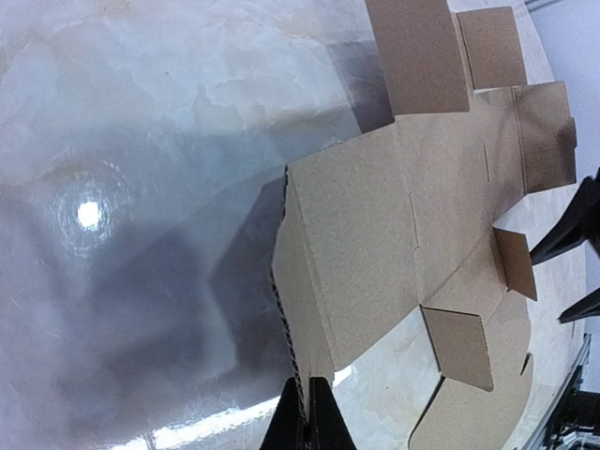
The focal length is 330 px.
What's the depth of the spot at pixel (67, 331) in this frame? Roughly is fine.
~0.09 m
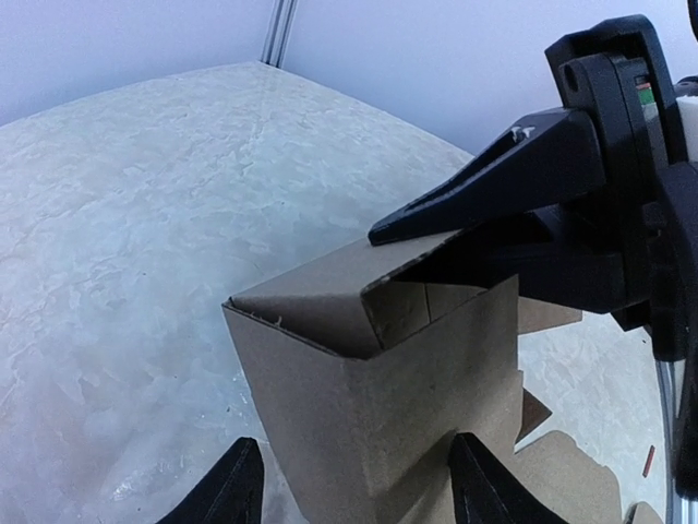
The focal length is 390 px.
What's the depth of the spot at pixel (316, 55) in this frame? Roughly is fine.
~0.64 m
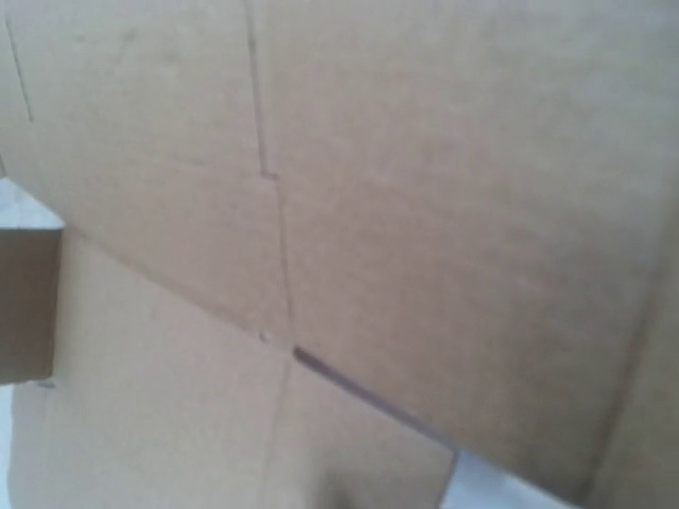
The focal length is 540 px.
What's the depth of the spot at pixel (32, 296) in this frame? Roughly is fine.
~0.18 m
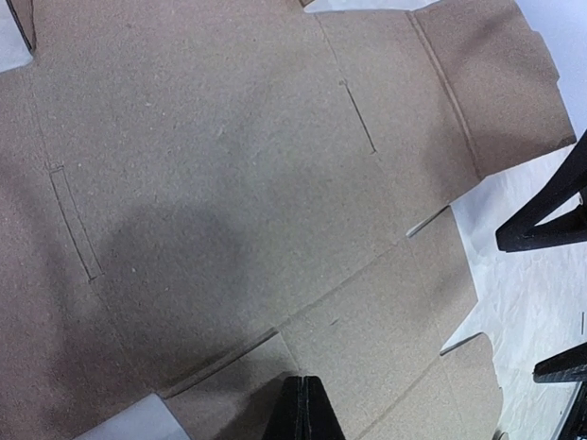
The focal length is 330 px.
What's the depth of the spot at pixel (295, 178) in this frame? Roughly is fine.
~0.11 m
